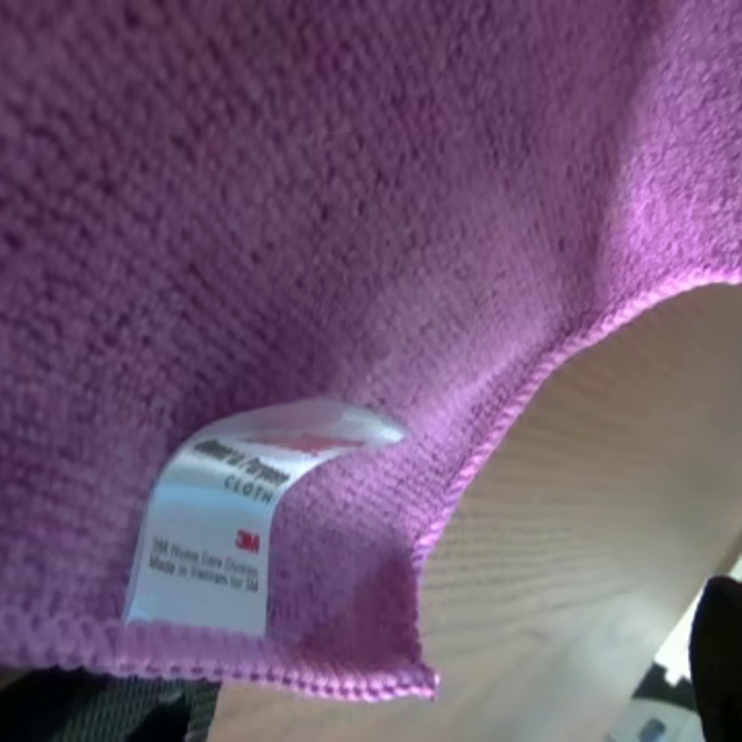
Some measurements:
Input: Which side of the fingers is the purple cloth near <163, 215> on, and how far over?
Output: left: 0.025 m
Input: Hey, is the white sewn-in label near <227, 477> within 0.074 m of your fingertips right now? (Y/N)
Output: Y
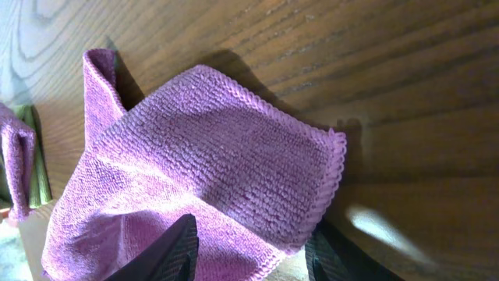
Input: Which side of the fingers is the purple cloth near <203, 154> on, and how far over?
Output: left: 0.015 m
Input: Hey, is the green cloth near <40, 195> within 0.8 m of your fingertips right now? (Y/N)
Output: Y
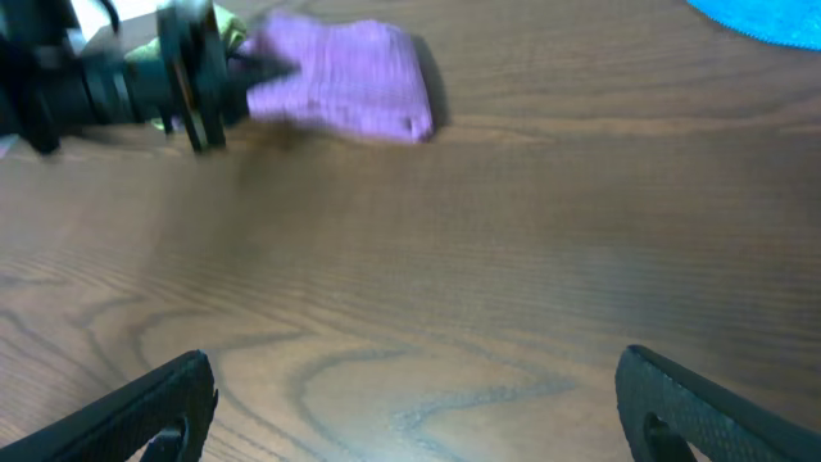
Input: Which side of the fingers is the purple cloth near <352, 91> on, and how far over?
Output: left: 0.050 m
